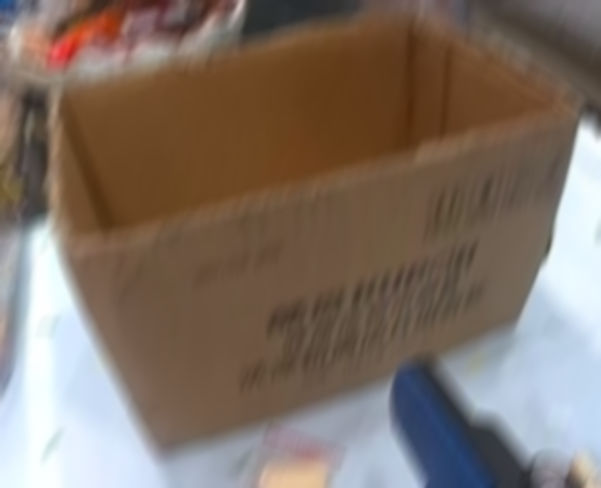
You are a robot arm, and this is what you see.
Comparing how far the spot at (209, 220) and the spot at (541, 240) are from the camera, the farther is the spot at (541, 240).
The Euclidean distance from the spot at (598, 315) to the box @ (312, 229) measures 24.1 cm.
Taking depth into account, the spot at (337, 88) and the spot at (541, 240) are 15.6 cm apart.
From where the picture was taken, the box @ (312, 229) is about 18.8 cm away.
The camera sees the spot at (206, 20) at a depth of 48.8 cm.
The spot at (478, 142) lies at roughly 19.3 cm from the camera.
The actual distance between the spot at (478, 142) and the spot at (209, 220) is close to 10.7 cm.
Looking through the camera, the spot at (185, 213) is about 33.7 cm away.
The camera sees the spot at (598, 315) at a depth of 31.1 cm.
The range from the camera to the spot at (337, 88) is 32.3 cm.
